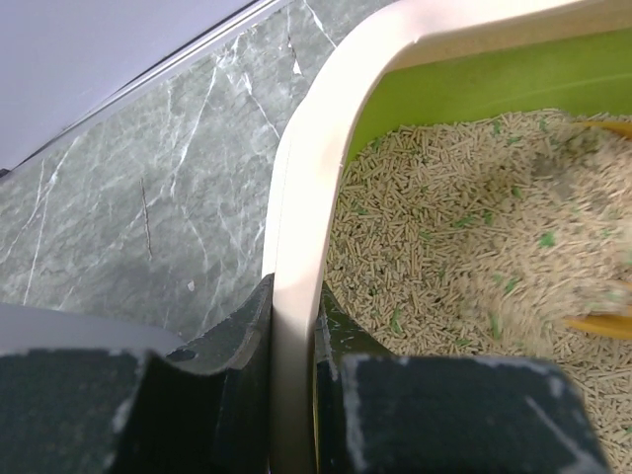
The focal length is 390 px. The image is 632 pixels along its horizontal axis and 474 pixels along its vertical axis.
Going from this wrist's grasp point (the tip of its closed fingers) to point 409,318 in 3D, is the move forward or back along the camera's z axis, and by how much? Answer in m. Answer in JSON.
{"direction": "forward", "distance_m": 0.072}

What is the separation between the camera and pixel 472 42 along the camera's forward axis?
0.403 feet

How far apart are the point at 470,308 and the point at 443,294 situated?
1.6 cm

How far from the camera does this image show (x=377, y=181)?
0.743ft

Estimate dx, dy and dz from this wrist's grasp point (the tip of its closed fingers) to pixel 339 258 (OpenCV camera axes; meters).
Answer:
(0.020, -0.007, 0.073)

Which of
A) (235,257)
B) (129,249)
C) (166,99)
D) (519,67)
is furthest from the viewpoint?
(166,99)

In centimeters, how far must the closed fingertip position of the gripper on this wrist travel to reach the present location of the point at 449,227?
11.5

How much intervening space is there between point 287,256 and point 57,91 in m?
0.542

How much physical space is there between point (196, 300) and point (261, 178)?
5.49 inches

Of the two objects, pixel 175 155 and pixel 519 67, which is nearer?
pixel 519 67

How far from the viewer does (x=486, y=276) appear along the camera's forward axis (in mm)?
216

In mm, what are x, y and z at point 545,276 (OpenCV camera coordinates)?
(126, 20, 209)

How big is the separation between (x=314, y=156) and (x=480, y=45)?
2.71 inches

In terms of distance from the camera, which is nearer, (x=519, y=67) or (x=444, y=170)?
(x=519, y=67)

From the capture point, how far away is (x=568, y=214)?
21.1cm

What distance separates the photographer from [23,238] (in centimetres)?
52.1

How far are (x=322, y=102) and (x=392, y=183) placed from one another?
0.122 meters

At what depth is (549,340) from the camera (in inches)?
8.23

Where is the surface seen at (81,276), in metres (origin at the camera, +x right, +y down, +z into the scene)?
(-0.279, 0.044, 0.459)

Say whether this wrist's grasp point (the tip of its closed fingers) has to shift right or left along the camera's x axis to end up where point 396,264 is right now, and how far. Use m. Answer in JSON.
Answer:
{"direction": "right", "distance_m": 0.053}

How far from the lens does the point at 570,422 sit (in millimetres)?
31

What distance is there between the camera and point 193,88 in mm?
463

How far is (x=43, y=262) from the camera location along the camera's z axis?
491 mm

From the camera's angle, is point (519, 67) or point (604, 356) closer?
point (519, 67)

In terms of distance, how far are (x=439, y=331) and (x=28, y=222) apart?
1.841 ft

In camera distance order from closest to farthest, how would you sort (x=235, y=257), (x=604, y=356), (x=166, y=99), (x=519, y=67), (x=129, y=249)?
1. (x=519, y=67)
2. (x=604, y=356)
3. (x=235, y=257)
4. (x=129, y=249)
5. (x=166, y=99)

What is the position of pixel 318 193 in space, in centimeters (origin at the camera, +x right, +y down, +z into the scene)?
(0.1, -1.4, 11.3)
